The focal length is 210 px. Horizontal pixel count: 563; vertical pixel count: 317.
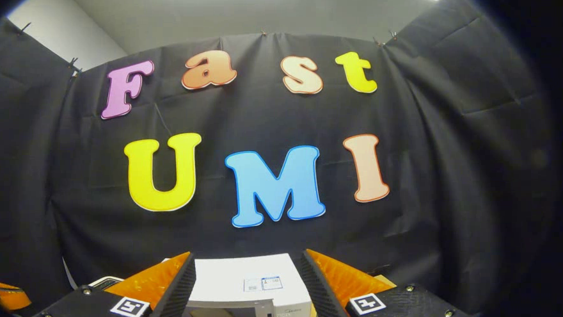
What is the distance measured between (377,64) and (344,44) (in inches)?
8.31

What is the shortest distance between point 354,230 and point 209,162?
2.065 feet

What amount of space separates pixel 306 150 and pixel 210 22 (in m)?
1.941

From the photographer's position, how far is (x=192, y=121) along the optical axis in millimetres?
696

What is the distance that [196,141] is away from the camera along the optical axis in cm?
68.4

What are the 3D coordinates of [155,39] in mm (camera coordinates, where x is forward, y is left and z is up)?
(1573, 1286, 1545)

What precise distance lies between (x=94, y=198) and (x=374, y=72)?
4.697ft

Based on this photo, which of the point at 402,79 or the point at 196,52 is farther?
the point at 402,79

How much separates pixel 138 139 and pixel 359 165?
87.3cm

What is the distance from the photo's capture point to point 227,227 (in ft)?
2.161

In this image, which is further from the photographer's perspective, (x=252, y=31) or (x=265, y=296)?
(x=252, y=31)

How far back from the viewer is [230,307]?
303 mm

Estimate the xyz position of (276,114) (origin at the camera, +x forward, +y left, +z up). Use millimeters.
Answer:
(771, 15, 192)

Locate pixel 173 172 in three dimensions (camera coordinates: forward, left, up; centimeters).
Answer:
(64.5, 37.5, -5.4)

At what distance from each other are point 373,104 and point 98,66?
55.23 inches

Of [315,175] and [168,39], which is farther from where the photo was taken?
[168,39]

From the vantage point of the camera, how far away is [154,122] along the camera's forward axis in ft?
2.169

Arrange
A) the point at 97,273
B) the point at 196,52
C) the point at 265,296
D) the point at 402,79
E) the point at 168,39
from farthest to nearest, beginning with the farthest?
the point at 168,39, the point at 402,79, the point at 196,52, the point at 97,273, the point at 265,296

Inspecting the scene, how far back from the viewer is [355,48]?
3.049 feet

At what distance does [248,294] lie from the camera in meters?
0.343

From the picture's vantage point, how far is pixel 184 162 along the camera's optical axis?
2.160ft

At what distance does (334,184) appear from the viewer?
2.513ft

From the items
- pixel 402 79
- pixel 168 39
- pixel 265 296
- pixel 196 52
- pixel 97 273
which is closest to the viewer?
pixel 265 296
